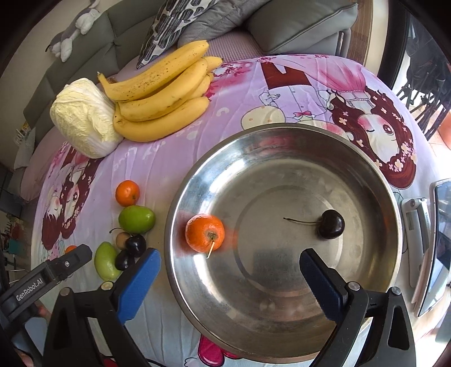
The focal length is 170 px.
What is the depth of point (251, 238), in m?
0.17
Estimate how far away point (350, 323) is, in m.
0.04
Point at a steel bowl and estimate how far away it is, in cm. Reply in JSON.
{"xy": [249, 298], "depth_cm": 14.7}
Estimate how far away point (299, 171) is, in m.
0.18
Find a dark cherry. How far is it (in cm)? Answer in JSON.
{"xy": [124, 260], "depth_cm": 16.9}
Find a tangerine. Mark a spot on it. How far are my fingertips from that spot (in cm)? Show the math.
Where the fingertips would meet: pixel (230, 246), depth: about 12.9 cm
Tangerine: pixel (204, 231), depth: about 14.8 cm
Ahead = object depth - fingertip depth = 14.8 - 12.9 = 1.9 cm
Right of the fingertips: about -2.2 cm
Down from the fingertips: about -0.9 cm
Straight-line distance = sqrt(ahead^2 + right^2 + down^2) = sqrt(1.9^2 + (-2.2)^2 + (-0.9)^2) = 3.0 cm
